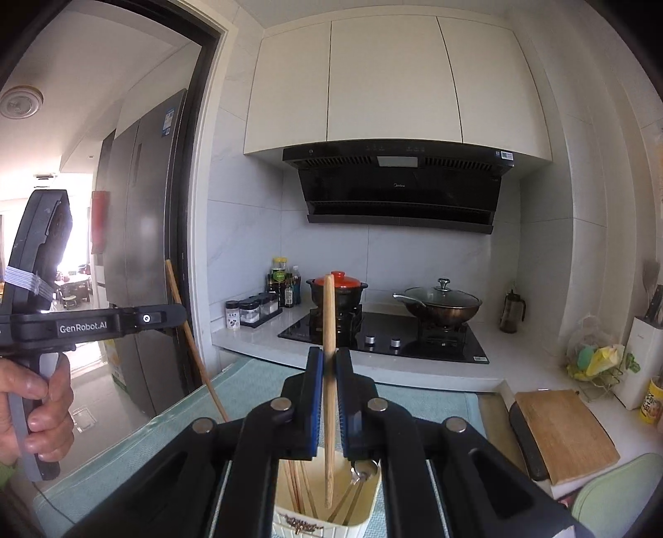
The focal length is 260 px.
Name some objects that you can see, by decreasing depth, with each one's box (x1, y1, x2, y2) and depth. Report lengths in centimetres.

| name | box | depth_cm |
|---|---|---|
| spice jar | [266, 291, 279, 314] | 114.0 |
| spice jar | [258, 293, 271, 319] | 107.5 |
| gray refrigerator | [103, 89, 191, 417] | 103.5 |
| black gas stove | [278, 305, 489, 364] | 99.9 |
| spice jar | [239, 298, 260, 324] | 98.2 |
| black pot with red lid | [306, 271, 368, 312] | 96.8 |
| black range hood | [283, 139, 513, 234] | 93.6 |
| spice jar | [225, 300, 240, 329] | 92.5 |
| wok with glass lid | [393, 278, 482, 328] | 78.7 |
| metal spoon | [328, 460, 377, 525] | 28.6 |

